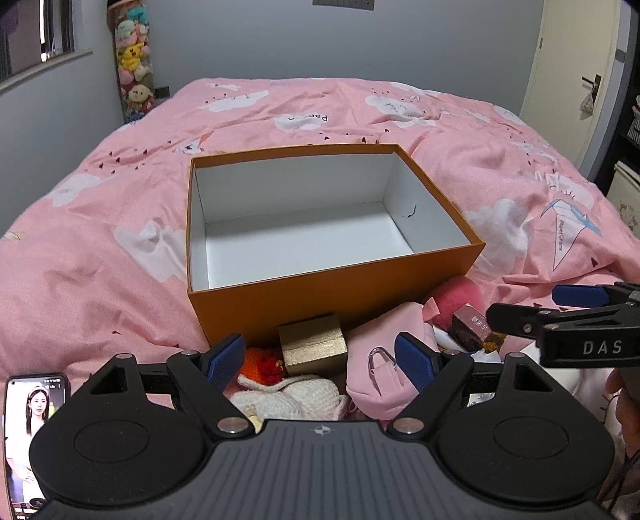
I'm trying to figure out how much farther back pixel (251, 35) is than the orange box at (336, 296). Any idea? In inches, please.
51.2 inches

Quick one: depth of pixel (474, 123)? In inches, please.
38.2 inches

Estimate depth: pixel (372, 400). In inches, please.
8.5 inches

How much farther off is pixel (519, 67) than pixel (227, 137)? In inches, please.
42.1 inches

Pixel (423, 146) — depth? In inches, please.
20.6 inches

